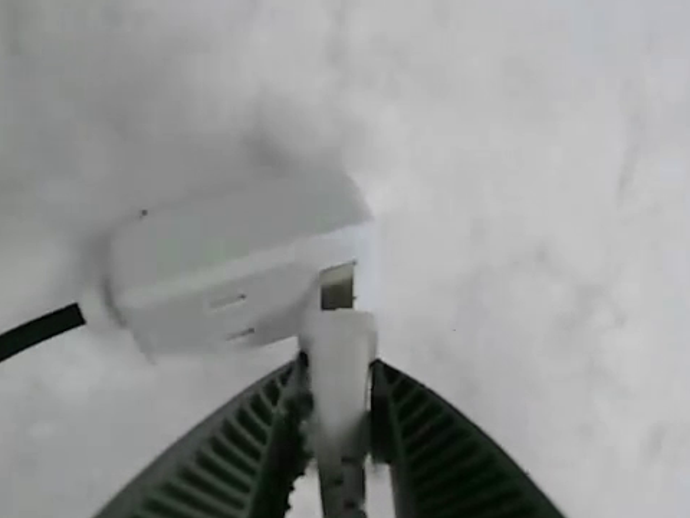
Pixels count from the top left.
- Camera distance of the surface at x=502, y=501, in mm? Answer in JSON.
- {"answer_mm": 92}
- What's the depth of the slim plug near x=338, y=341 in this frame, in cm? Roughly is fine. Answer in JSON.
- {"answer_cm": 12}
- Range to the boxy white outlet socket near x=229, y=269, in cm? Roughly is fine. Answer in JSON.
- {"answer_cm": 12}
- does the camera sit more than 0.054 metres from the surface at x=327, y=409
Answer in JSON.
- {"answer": true}
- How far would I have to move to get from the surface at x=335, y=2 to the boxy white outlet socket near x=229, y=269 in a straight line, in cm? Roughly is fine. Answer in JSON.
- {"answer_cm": 5}
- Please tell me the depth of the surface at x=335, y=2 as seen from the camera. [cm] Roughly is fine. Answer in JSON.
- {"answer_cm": 12}
